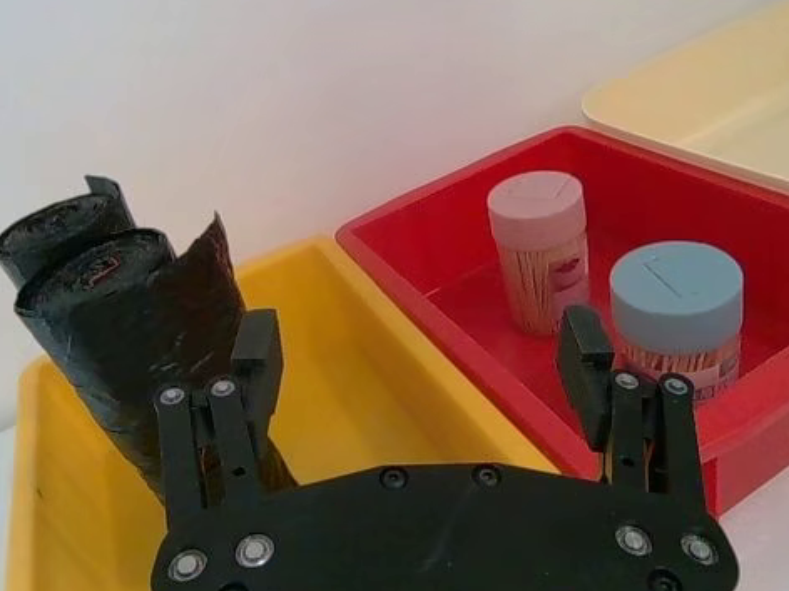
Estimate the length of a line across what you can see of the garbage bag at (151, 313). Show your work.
Actual span: about 6.1 cm
Endpoints: (67, 376), (229, 256)
Apparent span = sqrt((229 - 67)^2 + (376 - 256)^2) = 202 px
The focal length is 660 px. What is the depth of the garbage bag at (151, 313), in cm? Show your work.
Distance from the camera = focal length * actual span / apparent span = 660 * 6.1 / 202 = 19.9 cm
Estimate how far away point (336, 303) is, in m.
0.390
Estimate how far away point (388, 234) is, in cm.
40.1
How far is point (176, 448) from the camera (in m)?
0.134
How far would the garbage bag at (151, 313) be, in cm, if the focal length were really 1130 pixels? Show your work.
Distance from the camera = focal length * actual span / apparent span = 1130 * 6.1 / 202 = 34.1 cm
